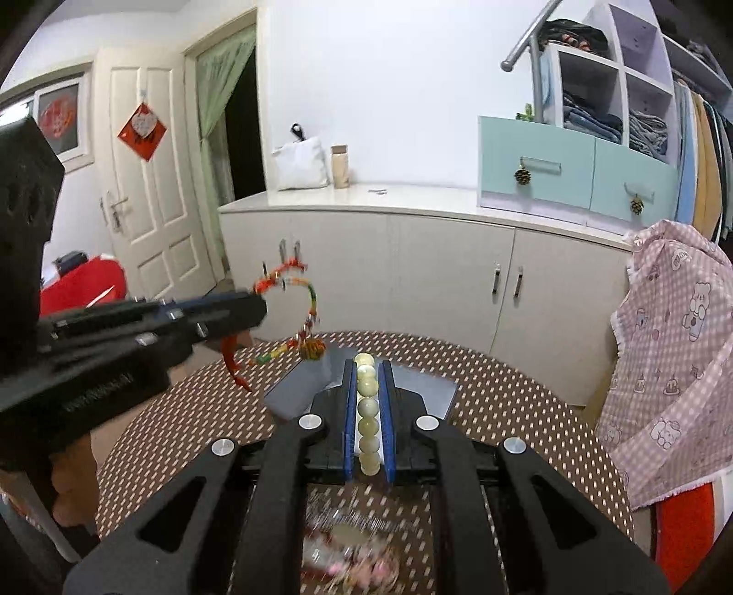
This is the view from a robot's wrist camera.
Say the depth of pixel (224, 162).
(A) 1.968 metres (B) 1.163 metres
A
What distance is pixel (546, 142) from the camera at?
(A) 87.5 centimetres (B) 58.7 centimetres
B
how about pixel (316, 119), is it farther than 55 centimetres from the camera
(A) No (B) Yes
B
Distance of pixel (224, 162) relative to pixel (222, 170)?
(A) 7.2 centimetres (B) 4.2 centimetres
A
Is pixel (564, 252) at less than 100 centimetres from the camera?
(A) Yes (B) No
A
